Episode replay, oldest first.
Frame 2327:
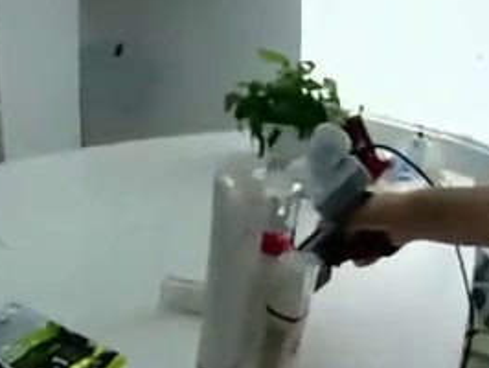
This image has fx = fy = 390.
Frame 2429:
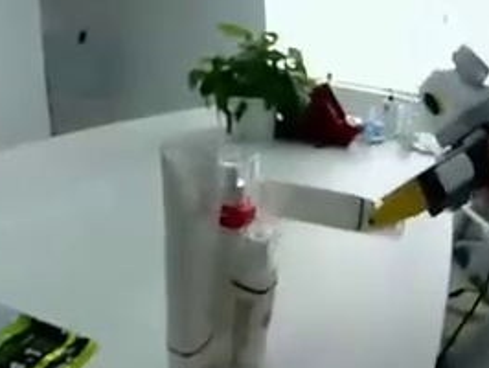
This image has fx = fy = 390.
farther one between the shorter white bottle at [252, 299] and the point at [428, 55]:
the point at [428, 55]
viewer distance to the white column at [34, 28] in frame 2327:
2.5 metres
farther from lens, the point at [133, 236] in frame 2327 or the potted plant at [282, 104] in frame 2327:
the potted plant at [282, 104] in frame 2327
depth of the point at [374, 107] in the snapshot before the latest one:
2.5 metres
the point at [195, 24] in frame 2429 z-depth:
2.8 metres
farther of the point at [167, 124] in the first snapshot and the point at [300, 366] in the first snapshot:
the point at [167, 124] in the first snapshot
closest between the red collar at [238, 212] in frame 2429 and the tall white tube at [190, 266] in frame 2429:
the tall white tube
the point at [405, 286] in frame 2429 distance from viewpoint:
0.5 metres
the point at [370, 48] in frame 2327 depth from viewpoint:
2.4 metres
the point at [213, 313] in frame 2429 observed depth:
0.3 metres
